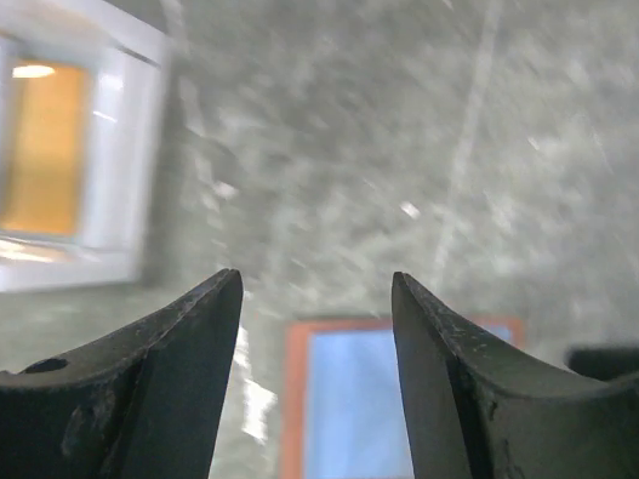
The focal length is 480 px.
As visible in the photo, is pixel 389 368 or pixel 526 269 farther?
pixel 526 269

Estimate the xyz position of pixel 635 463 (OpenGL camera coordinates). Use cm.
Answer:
(2.5, -1.8, -3.6)

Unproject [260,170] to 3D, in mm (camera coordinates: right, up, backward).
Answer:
(-34, 40, -272)

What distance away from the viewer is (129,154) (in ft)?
0.72

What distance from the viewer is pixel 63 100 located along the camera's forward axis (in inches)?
9.53

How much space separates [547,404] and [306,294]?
24.2 centimetres

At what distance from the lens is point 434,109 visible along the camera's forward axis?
0.29 m

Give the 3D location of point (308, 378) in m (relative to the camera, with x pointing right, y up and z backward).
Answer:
(-0.006, -0.083, -0.284)

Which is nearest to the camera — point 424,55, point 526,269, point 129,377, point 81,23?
point 129,377

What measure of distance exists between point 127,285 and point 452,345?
21.6cm

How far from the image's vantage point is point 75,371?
7.4 centimetres

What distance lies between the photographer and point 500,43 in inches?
11.62

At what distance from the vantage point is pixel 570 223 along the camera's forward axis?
12.53 inches

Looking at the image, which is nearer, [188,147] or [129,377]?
[129,377]

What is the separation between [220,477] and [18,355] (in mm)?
131

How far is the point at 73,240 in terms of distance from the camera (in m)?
0.25

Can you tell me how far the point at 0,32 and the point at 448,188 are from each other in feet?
0.82

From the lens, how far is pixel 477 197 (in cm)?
30.2

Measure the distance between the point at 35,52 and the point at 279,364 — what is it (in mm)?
211

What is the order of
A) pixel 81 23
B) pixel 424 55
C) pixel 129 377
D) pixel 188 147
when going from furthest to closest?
pixel 424 55
pixel 188 147
pixel 81 23
pixel 129 377

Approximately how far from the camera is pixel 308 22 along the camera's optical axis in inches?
10.60

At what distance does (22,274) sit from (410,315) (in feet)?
0.52

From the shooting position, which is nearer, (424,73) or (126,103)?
(126,103)
